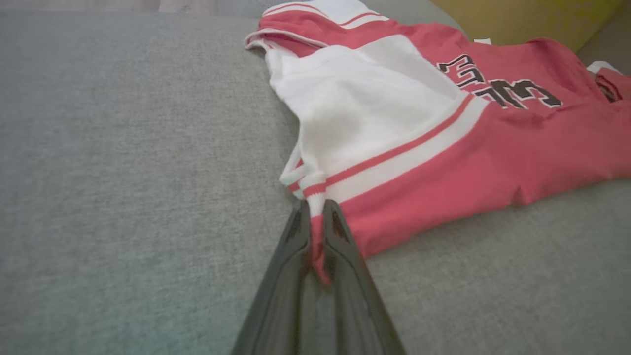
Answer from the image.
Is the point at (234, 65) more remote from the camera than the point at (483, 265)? Yes.
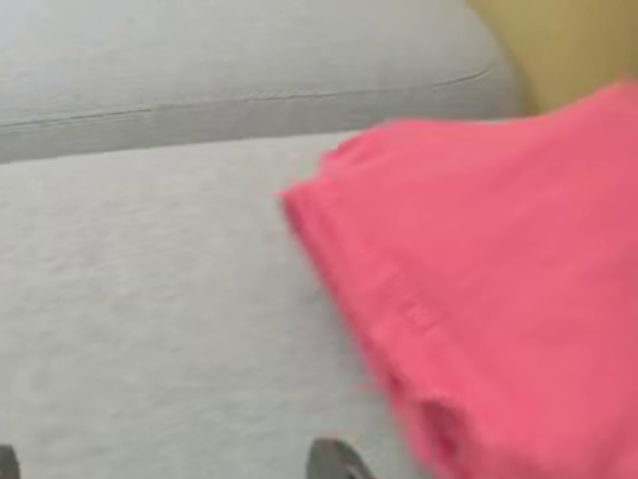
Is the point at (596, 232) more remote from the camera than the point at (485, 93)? No.
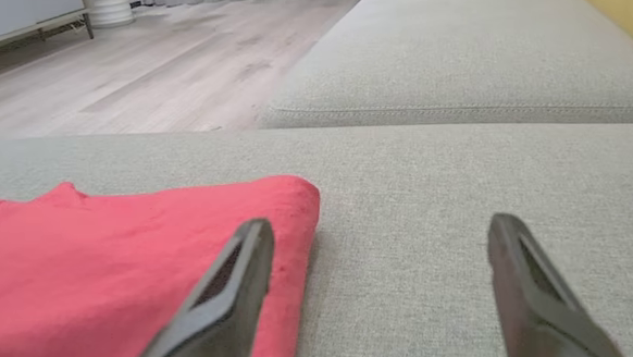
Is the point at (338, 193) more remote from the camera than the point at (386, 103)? No.
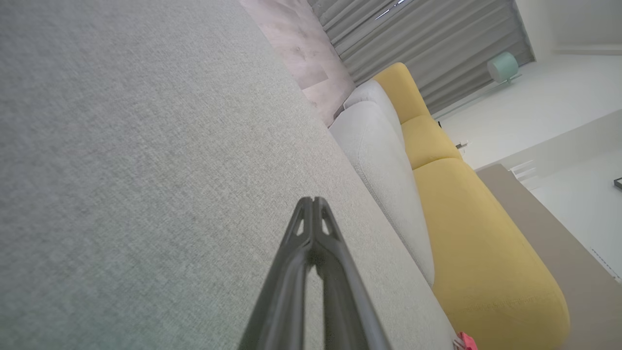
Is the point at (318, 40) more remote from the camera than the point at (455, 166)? Yes.
